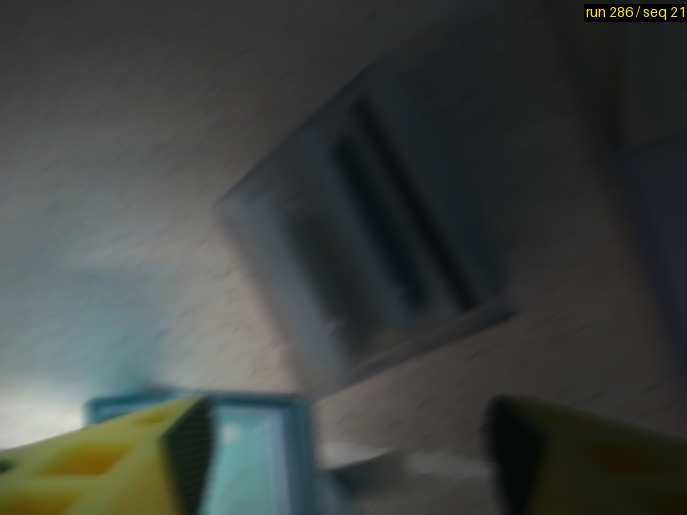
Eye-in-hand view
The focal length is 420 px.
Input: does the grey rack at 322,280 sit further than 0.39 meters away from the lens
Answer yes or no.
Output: No.
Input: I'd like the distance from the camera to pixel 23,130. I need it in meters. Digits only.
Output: 0.326
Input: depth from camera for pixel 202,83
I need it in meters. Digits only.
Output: 0.260
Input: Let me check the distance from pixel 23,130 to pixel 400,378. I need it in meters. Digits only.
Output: 0.343
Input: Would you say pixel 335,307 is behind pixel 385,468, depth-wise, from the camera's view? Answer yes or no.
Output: No.
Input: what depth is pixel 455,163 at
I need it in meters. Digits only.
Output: 0.204
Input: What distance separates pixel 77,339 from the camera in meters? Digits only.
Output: 0.306
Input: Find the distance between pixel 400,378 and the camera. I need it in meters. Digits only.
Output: 0.216
